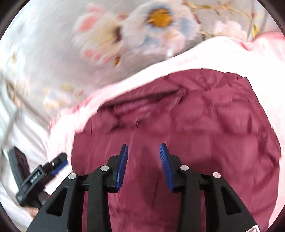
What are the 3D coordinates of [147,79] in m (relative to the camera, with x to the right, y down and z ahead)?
(0.013, -0.114, 0.306)

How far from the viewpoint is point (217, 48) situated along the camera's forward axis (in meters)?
0.207

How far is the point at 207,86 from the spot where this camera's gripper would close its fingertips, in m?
0.170

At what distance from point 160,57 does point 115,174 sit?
0.352m

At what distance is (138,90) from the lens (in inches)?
10.58

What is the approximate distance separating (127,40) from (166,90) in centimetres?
18.8

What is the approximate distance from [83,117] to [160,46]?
441mm

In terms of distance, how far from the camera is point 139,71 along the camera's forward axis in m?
0.377

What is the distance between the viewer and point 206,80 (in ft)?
0.632

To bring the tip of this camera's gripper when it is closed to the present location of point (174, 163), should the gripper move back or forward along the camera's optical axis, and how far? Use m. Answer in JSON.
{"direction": "back", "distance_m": 0.044}

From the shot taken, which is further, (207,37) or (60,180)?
(60,180)

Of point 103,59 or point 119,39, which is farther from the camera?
point 103,59

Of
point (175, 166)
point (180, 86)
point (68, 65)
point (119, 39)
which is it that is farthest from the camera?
point (68, 65)

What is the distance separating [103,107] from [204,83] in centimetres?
28.4

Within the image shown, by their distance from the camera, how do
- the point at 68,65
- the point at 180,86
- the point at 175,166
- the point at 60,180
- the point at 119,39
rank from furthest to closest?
the point at 60,180
the point at 68,65
the point at 119,39
the point at 180,86
the point at 175,166

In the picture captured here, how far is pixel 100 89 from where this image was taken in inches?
17.95

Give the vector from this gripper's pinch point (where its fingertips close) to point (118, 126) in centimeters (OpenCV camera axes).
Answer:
(-6.3, -1.5, 15.0)

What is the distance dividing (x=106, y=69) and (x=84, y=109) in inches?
9.67

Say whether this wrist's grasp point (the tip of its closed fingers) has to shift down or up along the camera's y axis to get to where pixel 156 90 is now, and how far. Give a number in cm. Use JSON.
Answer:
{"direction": "up", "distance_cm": 9.7}

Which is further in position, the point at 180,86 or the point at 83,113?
the point at 83,113

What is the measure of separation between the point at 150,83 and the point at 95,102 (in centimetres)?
30.0

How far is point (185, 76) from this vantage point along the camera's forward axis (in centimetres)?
21.8

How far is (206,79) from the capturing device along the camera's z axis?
7.63 inches

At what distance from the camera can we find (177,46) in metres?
0.274

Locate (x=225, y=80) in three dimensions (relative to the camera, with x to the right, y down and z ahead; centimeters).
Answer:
(16.3, -7.5, 16.4)

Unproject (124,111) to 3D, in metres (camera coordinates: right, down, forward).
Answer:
(-0.053, -0.019, 0.306)

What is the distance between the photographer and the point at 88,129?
0.362m
